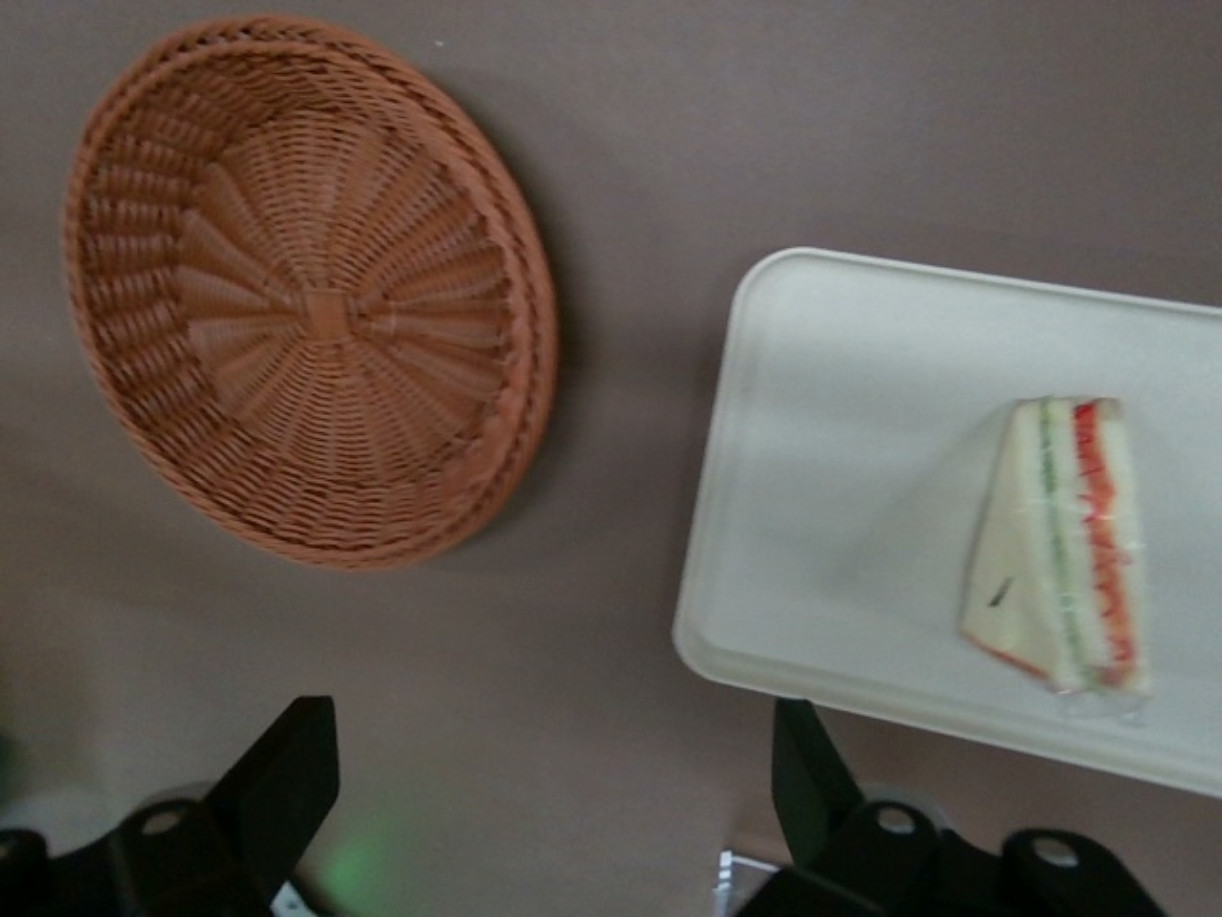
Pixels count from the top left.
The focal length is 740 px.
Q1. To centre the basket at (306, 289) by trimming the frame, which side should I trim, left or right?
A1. right

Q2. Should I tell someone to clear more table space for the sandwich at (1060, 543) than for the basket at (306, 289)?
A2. no

